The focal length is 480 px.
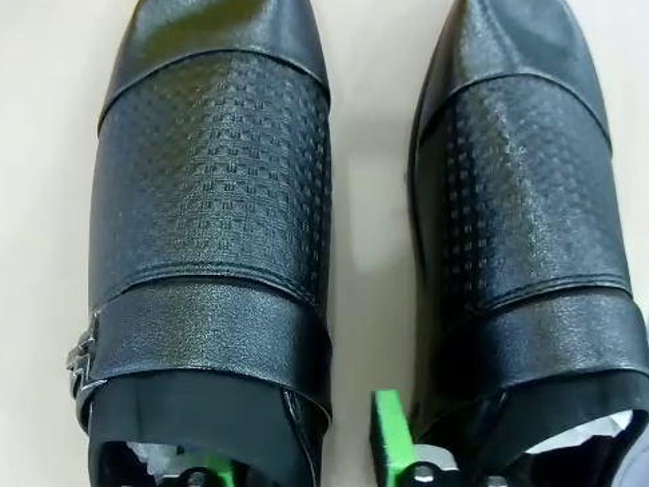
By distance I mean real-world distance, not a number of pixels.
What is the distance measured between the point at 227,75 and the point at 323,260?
6.4 centimetres

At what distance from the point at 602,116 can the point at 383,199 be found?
0.317 ft

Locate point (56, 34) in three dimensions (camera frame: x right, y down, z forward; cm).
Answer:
(-11.5, -9.5, 17.7)

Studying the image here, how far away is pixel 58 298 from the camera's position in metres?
0.19

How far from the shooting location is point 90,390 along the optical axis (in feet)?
0.35

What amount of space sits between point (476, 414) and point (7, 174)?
0.677 ft

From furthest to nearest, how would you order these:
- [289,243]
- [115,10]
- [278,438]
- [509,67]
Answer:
[115,10] → [509,67] → [289,243] → [278,438]

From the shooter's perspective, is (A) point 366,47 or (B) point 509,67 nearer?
(B) point 509,67

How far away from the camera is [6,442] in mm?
193

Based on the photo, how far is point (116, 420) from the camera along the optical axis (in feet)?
0.32

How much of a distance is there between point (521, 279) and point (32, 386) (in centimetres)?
21.0

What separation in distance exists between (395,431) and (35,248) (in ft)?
0.55

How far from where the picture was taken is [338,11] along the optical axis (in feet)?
0.61

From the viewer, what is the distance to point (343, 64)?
188 millimetres

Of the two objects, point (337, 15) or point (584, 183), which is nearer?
point (584, 183)

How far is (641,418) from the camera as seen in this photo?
0.12 m

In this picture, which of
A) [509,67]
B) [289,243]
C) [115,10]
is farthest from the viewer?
[115,10]

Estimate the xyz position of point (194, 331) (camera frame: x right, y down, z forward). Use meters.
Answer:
(-0.030, 0.020, 0.109)

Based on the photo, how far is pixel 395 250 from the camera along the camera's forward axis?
19.8 centimetres

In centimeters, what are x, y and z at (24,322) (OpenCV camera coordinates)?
(-13.6, 3.4, 18.8)

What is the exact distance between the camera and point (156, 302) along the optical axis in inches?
4.47

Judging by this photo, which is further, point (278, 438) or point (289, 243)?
point (289, 243)

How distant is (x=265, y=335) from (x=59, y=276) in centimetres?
12.5
